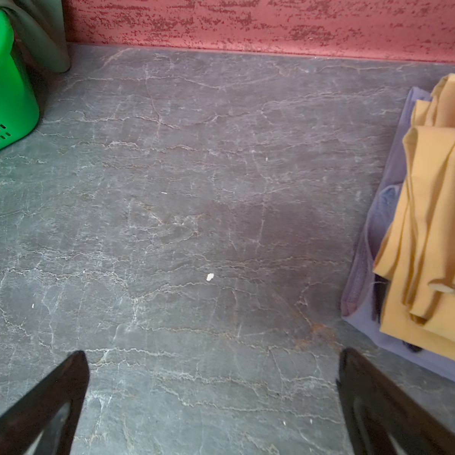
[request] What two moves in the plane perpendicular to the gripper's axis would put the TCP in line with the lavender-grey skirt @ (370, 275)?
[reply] right: 12.0 cm, down: 3.2 cm
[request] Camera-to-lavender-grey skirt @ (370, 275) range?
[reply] 19.3 cm
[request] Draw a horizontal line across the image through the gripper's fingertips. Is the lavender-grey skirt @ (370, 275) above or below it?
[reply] above
